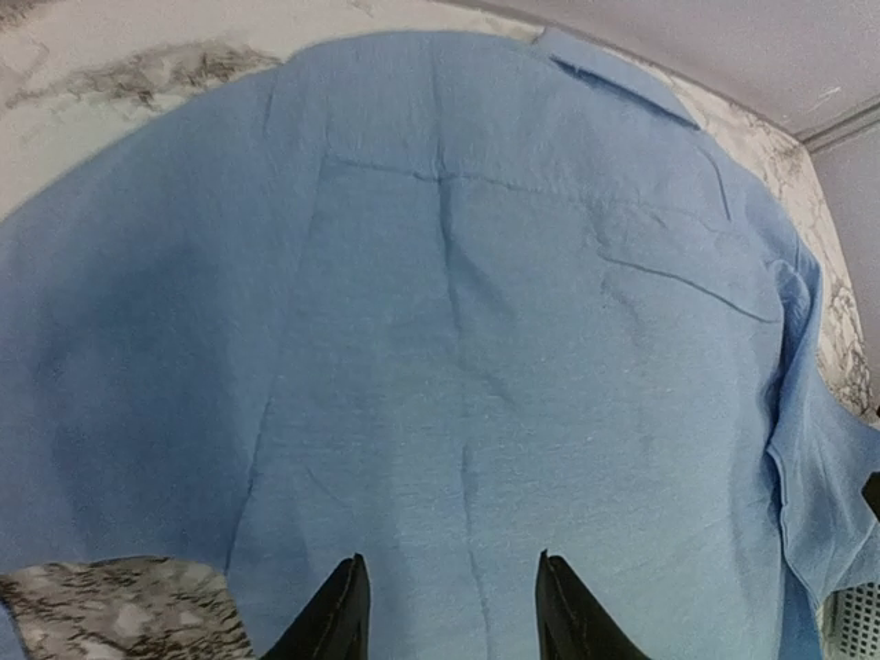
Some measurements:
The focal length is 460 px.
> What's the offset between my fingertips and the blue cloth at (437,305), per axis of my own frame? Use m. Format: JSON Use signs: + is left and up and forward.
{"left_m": 0.006, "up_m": 0.018, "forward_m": 0.121}
